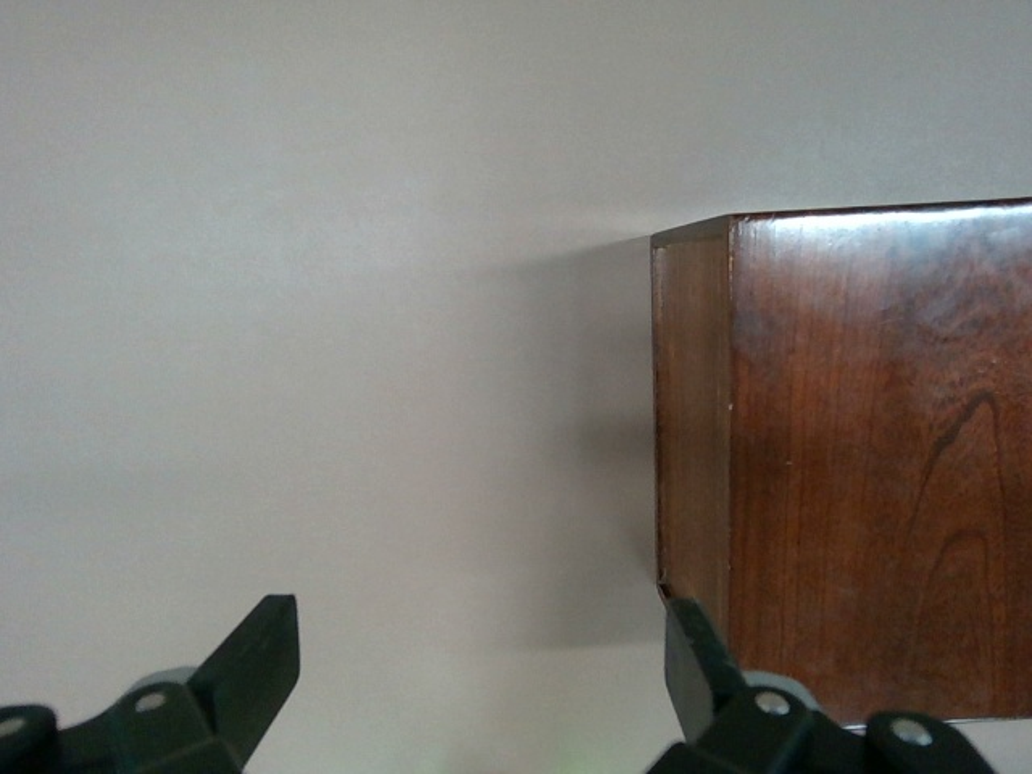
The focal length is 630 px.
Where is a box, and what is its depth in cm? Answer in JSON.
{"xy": [855, 468], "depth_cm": 38.8}
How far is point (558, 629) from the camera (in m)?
0.642
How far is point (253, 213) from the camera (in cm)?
56.2
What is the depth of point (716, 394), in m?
0.404
